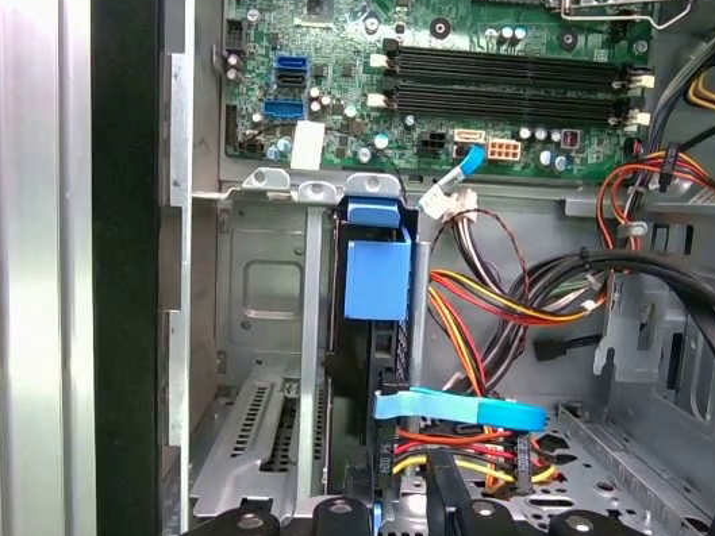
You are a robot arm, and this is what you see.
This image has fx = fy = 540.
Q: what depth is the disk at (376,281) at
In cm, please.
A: 18 cm
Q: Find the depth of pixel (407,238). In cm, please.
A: 18 cm
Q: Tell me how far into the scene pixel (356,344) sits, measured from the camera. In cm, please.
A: 18 cm
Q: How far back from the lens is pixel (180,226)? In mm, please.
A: 165 mm
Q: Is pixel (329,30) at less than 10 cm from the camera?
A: no
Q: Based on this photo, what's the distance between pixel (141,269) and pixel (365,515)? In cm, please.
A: 10 cm
